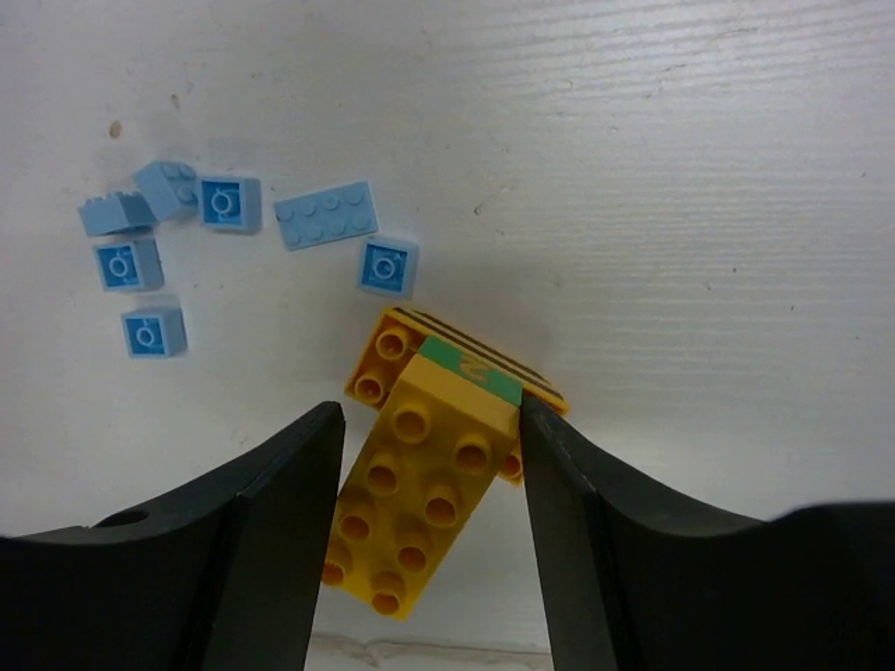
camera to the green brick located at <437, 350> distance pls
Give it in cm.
14.6
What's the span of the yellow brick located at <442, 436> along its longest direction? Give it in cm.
6.1
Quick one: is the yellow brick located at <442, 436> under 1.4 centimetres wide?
nope
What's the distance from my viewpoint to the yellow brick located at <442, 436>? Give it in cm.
13.0
